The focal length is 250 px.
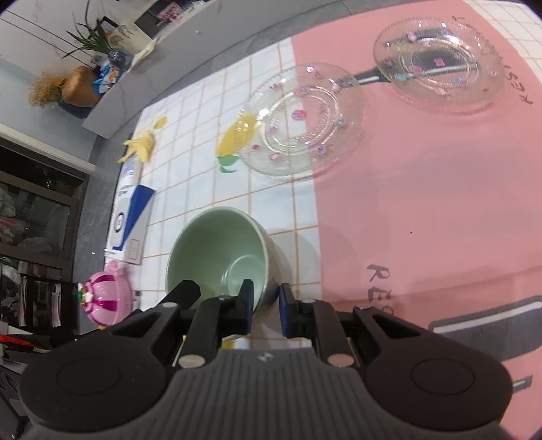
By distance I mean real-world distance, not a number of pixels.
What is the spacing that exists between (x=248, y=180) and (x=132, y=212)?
192 millimetres

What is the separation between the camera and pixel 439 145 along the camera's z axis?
173 mm

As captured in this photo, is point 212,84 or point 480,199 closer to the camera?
point 480,199

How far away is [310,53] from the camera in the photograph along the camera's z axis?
275 mm

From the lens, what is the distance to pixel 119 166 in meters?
1.487

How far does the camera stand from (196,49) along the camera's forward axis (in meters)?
1.134

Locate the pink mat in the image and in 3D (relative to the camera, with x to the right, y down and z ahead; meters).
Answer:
(423,202), at (0.123, -0.021, 0.174)

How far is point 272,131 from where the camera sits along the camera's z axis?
272mm

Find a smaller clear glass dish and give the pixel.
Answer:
(437, 68)

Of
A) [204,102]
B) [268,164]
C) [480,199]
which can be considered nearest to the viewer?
[480,199]

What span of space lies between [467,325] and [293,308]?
146mm

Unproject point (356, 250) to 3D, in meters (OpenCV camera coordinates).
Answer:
(0.072, 0.017, 0.195)

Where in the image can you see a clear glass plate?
(301, 118)

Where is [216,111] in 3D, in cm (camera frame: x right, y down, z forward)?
(-7.4, -17.2, 33.9)

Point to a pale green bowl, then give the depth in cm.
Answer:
(216,250), 20.3 cm

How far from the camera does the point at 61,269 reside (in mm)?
1542

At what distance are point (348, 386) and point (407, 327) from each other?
3.6 cm

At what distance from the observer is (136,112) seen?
1557 mm

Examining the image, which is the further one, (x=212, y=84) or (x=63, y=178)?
(x=63, y=178)

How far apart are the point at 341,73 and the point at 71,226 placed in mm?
2307

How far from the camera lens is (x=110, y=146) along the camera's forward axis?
1.730 meters
